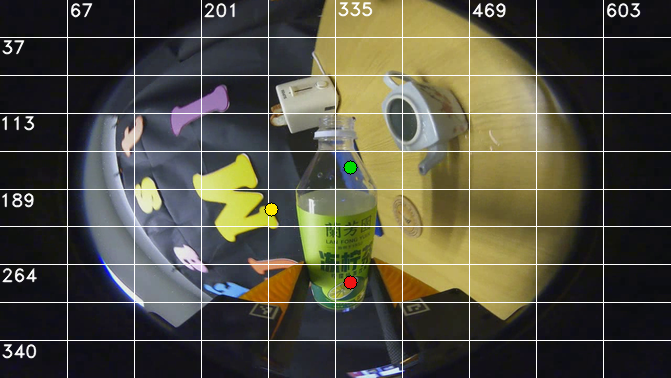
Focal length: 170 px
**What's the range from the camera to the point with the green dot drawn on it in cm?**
Approximately 10.5 centimetres.

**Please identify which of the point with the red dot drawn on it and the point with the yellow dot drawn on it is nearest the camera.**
The point with the red dot drawn on it.

